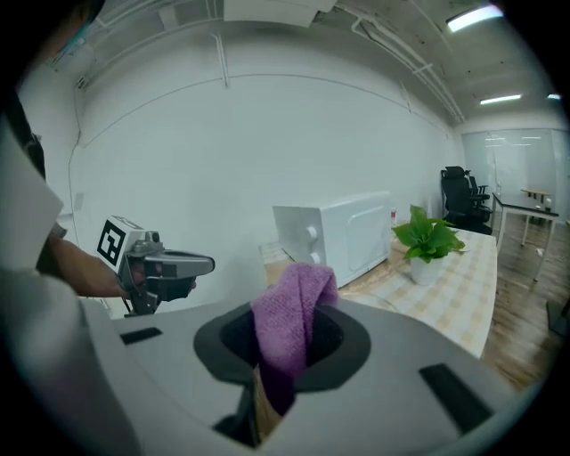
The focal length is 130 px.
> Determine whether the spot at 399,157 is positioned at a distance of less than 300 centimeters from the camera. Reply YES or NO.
YES.
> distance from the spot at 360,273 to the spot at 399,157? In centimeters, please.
186.4 centimeters.
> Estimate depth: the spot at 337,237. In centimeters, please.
32.6 centimeters.
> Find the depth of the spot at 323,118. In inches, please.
38.7 inches.
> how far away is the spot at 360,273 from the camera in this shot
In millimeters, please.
386 millimeters.
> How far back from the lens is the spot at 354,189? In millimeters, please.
1185 millimeters.
